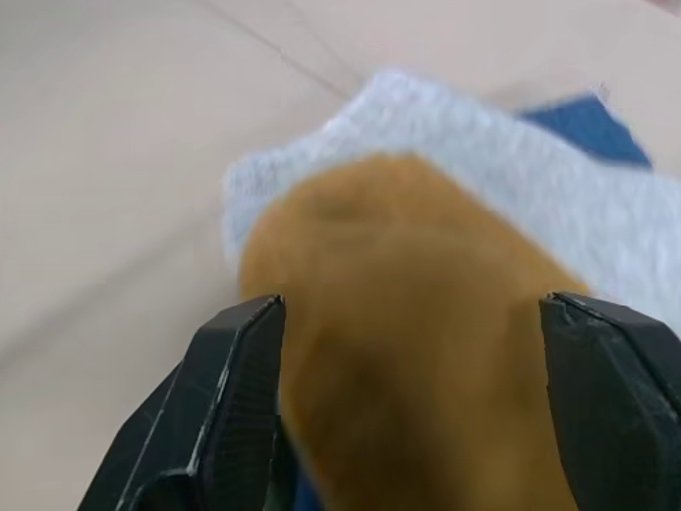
How far off is the mustard sock near (409, 385) from whoever took this picture (centimetres)? Number only. 9.5
What's the distance from my viewpoint to the point at (326, 425) (centimetres)? Number only. 9.4
How far from the camera would you say the point at (318, 402) is (centimetres)? Number only. 9.6
Between the point at (570, 474) and the point at (636, 219), which is at greater depth? point at (636, 219)
At what distance from the camera does the point at (48, 285) appear (centimetres)? Number only. 13.9
Guess how far the point at (652, 265) is from the lens. [centimetres] Number only. 14.5
How far is the point at (455, 489) from where the picture was taken (centimetres)? Number only. 8.6
